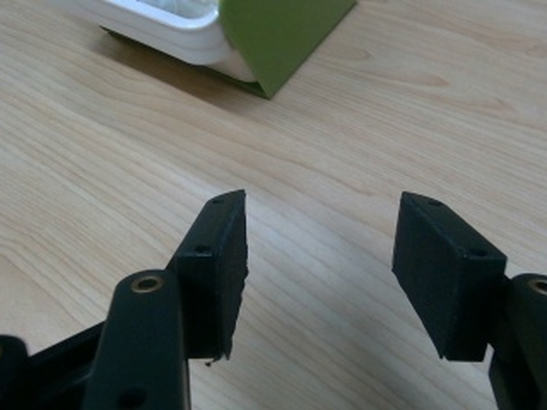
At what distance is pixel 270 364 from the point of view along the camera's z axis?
0.458 ft

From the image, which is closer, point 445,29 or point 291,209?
point 291,209

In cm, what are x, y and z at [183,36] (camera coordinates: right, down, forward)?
(-3.7, -7.0, 15.6)

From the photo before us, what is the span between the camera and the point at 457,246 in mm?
72

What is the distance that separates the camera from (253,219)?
17.4 cm

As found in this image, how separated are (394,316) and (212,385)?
7.4cm

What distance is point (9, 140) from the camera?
211mm

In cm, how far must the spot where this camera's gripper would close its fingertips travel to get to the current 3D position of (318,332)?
5.4

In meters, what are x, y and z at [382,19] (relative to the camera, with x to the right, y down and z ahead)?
(0.075, -0.128, 0.252)

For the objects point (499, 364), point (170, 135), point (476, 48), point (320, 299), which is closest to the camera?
point (499, 364)

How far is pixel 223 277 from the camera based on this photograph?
7.5 centimetres

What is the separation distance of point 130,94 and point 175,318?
198 millimetres

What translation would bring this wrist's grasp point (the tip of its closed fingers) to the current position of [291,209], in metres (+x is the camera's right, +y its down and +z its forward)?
(-0.004, -0.004, 0.063)

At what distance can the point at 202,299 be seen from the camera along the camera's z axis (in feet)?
0.241

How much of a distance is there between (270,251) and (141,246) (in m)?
0.059

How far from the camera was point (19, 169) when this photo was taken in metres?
0.198

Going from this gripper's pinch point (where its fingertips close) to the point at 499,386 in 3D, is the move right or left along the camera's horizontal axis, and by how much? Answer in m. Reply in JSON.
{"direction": "right", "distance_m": 0.028}

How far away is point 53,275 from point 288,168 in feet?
0.384

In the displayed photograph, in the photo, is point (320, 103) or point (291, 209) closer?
point (291, 209)

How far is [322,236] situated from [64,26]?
0.246 metres

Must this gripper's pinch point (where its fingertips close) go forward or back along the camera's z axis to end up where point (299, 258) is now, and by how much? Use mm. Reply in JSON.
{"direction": "forward", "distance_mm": 50}

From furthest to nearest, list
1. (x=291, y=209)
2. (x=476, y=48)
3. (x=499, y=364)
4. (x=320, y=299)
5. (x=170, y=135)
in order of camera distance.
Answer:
(x=476, y=48)
(x=170, y=135)
(x=291, y=209)
(x=320, y=299)
(x=499, y=364)

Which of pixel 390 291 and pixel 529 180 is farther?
pixel 529 180

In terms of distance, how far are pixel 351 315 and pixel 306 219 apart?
0.047 meters

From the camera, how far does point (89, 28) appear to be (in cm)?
26.6

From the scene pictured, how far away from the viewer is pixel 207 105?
0.216m

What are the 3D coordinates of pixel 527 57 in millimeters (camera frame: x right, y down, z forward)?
(157, -92, 223)
